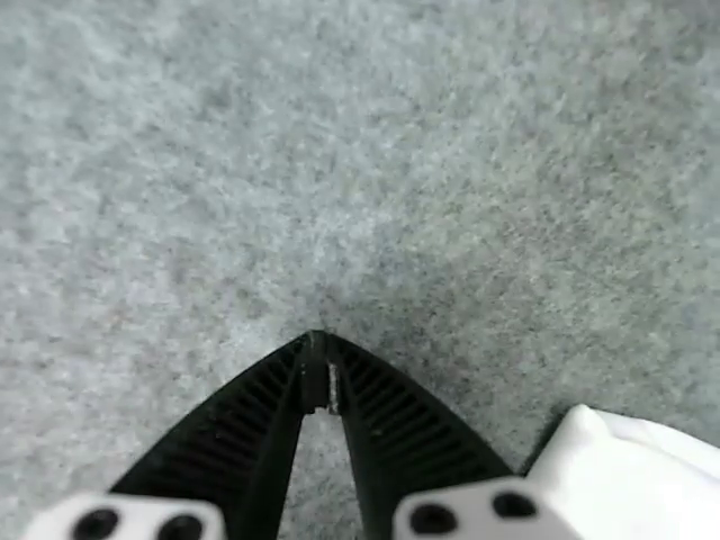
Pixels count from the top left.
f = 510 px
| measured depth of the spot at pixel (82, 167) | 100 mm. |
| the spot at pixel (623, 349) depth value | 123 mm. |
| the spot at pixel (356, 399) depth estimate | 103 mm. |
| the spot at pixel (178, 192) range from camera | 103 mm. |
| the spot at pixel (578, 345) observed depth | 121 mm. |
